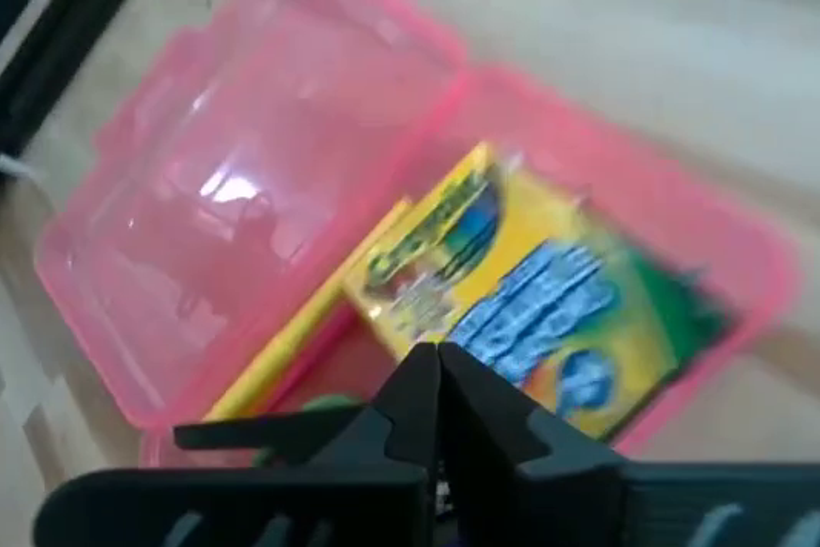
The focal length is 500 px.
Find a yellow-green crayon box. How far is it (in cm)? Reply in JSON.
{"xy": [501, 275], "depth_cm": 14.8}
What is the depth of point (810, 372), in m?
0.14
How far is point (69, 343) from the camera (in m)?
0.31
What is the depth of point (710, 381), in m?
0.15
